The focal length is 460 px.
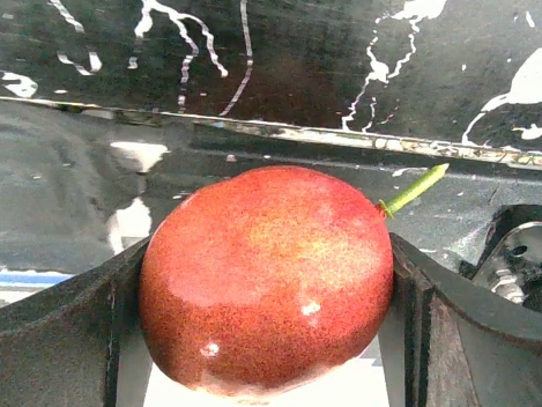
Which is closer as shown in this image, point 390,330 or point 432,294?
point 432,294

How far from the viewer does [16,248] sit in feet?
0.517

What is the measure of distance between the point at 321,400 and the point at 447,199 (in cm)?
15.6

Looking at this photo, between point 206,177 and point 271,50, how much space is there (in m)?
0.047

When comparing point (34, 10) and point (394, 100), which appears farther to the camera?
point (394, 100)

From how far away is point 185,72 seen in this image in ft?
0.375

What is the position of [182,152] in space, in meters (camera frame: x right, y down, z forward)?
(-0.026, -0.015, 0.135)

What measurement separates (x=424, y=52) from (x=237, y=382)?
92 millimetres

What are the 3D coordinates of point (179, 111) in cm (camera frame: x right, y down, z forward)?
(-2.4, -2.5, 12.2)

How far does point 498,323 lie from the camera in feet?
0.235

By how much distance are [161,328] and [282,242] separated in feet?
0.112

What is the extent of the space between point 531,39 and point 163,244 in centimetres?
10.8

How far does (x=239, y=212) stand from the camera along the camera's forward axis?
0.358 ft

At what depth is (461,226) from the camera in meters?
0.166

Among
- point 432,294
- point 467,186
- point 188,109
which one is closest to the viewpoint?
point 432,294

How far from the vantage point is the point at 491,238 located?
0.560ft

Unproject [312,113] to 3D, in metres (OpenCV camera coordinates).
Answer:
(0.012, -0.025, 0.125)

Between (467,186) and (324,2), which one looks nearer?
(324,2)

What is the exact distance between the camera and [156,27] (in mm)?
106

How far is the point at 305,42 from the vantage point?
11.0 cm

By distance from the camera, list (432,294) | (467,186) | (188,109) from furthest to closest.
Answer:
(467,186), (188,109), (432,294)

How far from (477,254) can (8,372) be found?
165mm

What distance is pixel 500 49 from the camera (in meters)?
0.114
